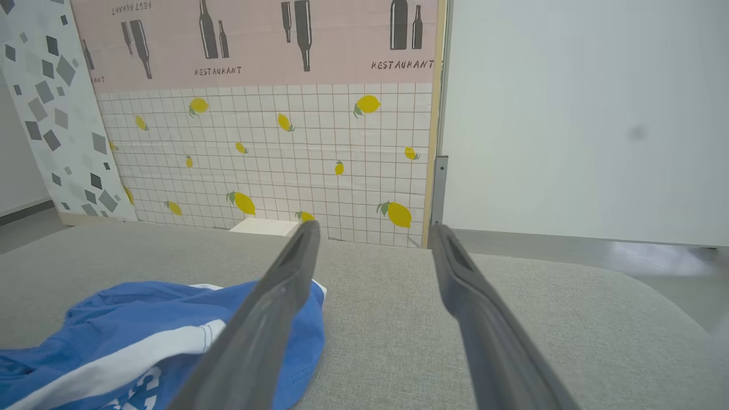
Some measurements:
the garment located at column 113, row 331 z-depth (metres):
0.224
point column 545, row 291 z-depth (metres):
0.349
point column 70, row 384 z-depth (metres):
0.165
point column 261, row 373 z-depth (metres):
0.065
